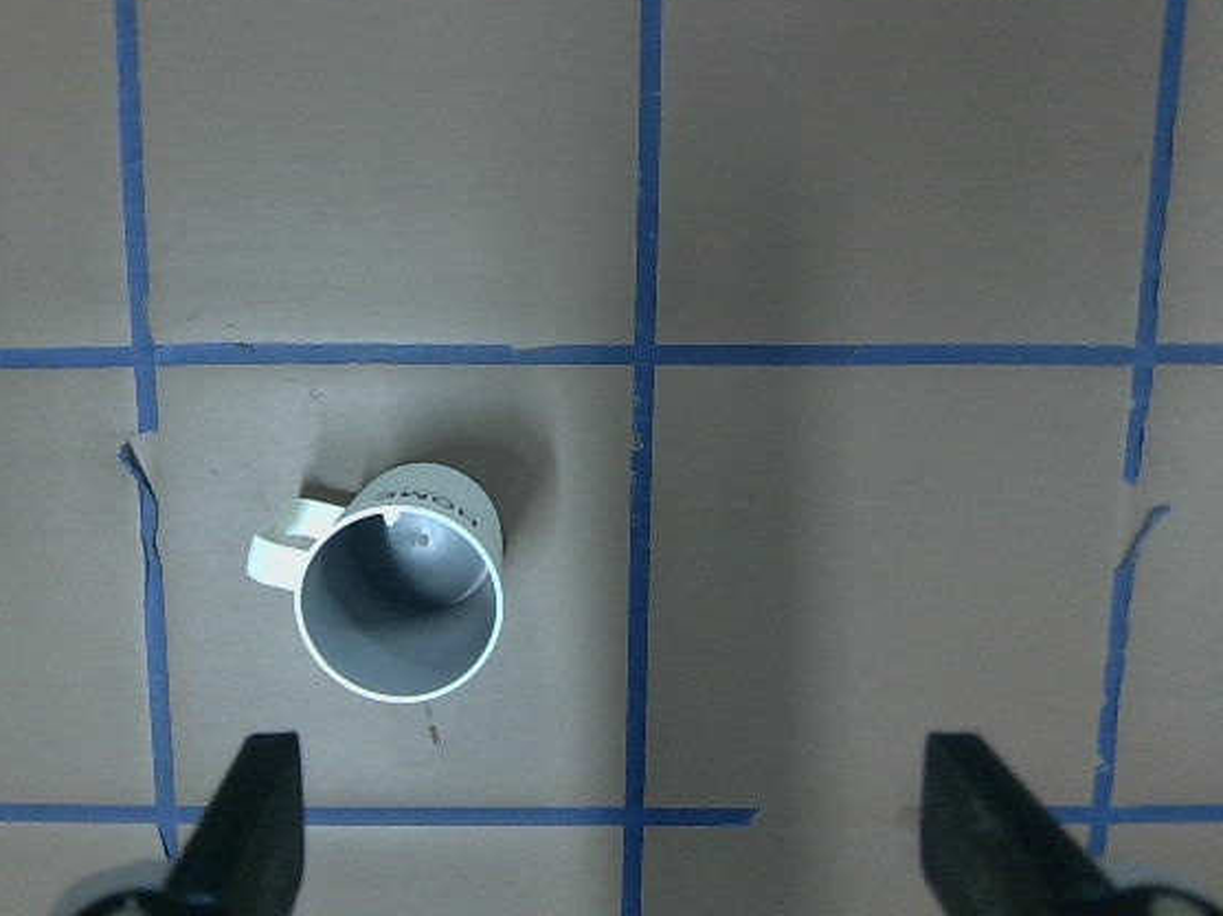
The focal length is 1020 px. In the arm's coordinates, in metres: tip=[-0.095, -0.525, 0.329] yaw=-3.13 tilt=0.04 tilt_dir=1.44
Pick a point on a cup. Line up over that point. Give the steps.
Cup: at (391, 574)
Going straight down, the gripper lands at: (555, 410)
Offset right in the image ≈ -0.083 m
Offset up in the image ≈ -0.082 m
Image right, in the arm's axes = (cos(yaw), sin(yaw)) = (cos(-3.13), sin(-3.13)) = (-1.000, -0.012)
Image up, in the arm's axes = (-sin(yaw), cos(yaw)) = (0.012, -1.000)
Move = offset right * image right + offset up * image up = -0.083 * (-1.000, -0.012) + (-0.082) * (0.012, -1.000) = (0.082, 0.083) m
Goal = tip + move = (-0.095, -0.525) + (0.082, 0.083) = (-0.013, -0.442) m
Distance to move = sqrt(0.082^2 + 0.083^2) = 0.117 m
Lined up to begin with (within 0.02 m)? 0.117 >= 0.02, so no
